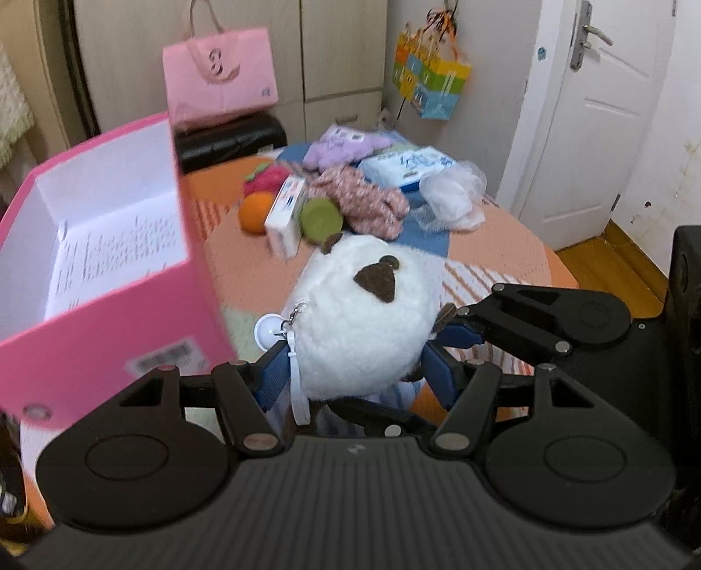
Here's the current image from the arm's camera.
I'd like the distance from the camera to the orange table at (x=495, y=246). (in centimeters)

Approximately 31.9 centimeters.

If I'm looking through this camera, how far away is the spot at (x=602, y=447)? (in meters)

It's 0.046 meters away.

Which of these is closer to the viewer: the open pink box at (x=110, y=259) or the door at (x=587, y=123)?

Pretty sure it's the open pink box.

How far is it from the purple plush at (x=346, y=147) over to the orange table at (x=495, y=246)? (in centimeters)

I get 22.0 centimeters.

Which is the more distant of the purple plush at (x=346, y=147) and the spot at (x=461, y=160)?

Looks like the spot at (x=461, y=160).

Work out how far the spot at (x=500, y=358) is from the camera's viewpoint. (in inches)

I'd say 9.1 inches.

